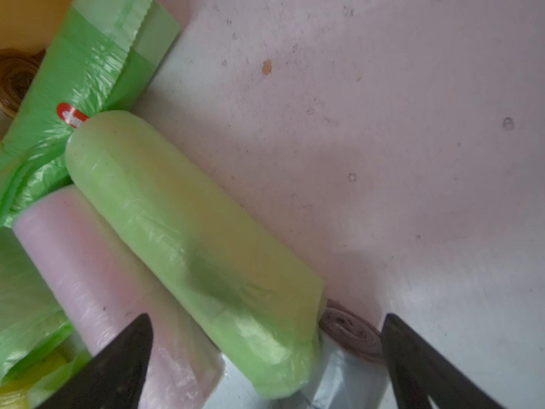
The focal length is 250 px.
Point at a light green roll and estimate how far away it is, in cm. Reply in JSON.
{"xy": [240, 281], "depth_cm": 11.1}
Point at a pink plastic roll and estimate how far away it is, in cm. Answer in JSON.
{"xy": [104, 286], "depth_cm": 12.7}
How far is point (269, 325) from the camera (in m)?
0.108
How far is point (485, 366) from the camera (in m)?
0.133
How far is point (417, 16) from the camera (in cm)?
13.2
